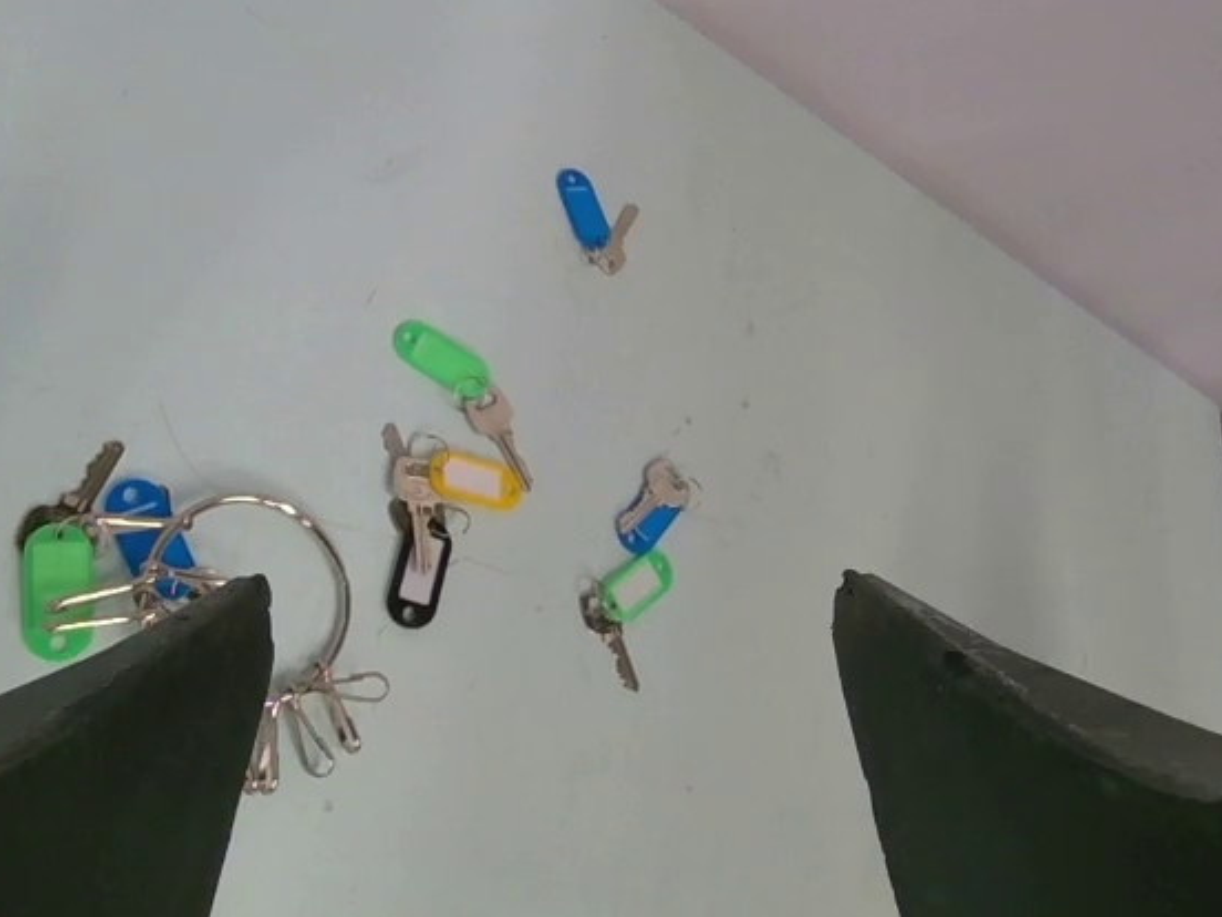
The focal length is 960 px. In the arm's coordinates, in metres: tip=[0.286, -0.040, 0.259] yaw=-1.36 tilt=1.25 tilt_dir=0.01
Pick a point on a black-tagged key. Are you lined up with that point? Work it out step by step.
Black-tagged key: pixel (415, 577)
Going straight down, the gripper lands at: (203, 714)
Error right in the picture ≈ 0.081 m
Error up in the picture ≈ 0.061 m
Picture right, in the arm's axes = (cos(yaw), sin(yaw)) = (cos(-1.36), sin(-1.36)) = (0.209, -0.978)
Picture up, in the arm's axes = (-sin(yaw), cos(yaw)) = (0.978, 0.209)
Move = error right × picture right + error up × picture up = 0.081 × (0.209, -0.978) + 0.061 × (0.978, 0.209) = (0.077, -0.066) m
New position = tip + move = (0.286, -0.040) + (0.077, -0.066) = (0.363, -0.106) m
Distance to move = √(0.077² + (-0.066)²) = 0.101 m
Lined up (within 0.02 m)? 0.101 ≥ 0.02, so no
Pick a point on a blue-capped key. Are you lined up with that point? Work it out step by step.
Blue-capped key: pixel (138, 497)
Going straight down, the gripper lands at: (203, 714)
Error right in the picture ≈ -0.033 m
Error up in the picture ≈ 0.079 m
Picture right, in the arm's axes = (cos(yaw), sin(yaw)) = (cos(-1.36), sin(-1.36)) = (0.209, -0.978)
Picture up, in the arm's axes = (-sin(yaw), cos(yaw)) = (0.978, 0.209)
Move = error right × picture right + error up × picture up = -0.033 × (0.209, -0.978) + 0.079 × (0.978, 0.209) = (0.070, 0.049) m
New position = tip + move = (0.286, -0.040) + (0.070, 0.049) = (0.356, 0.009) m
Distance to move = √(0.070² + 0.049²) = 0.085 m
Lined up (within 0.02 m)? 0.085 ≥ 0.02, so no
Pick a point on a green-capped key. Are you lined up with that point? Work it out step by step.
Green-capped key: pixel (54, 590)
Going straight down, the gripper lands at: (203, 714)
Error right in the picture ≈ -0.057 m
Error up in the picture ≈ 0.040 m
Picture right, in the arm's axes = (cos(yaw), sin(yaw)) = (cos(-1.36), sin(-1.36)) = (0.209, -0.978)
Picture up, in the arm's axes = (-sin(yaw), cos(yaw)) = (0.978, 0.209)
Move = error right × picture right + error up × picture up = -0.057 × (0.209, -0.978) + 0.040 × (0.978, 0.209) = (0.027, 0.064) m
New position = tip + move = (0.286, -0.040) + (0.027, 0.064) = (0.313, 0.024) m
Distance to move = √(0.027² + 0.064²) = 0.069 m
Lined up (within 0.02 m)? 0.069 ≥ 0.02, so no
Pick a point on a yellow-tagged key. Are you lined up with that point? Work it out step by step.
Yellow-tagged key: pixel (472, 481)
Going straight down, the gripper lands at: (203, 714)
Error right in the picture ≈ 0.106 m
Error up in the picture ≈ 0.108 m
Picture right, in the arm's axes = (cos(yaw), sin(yaw)) = (cos(-1.36), sin(-1.36)) = (0.209, -0.978)
Picture up, in the arm's axes = (-sin(yaw), cos(yaw)) = (0.978, 0.209)
Move = error right × picture right + error up × picture up = 0.106 × (0.209, -0.978) + 0.108 × (0.978, 0.209) = (0.128, -0.081) m
New position = tip + move = (0.286, -0.040) + (0.128, -0.081) = (0.414, -0.121) m
Distance to move = √(0.128² + (-0.081)²) = 0.151 m
Lined up (within 0.02 m)? 0.151 ≥ 0.02, so no
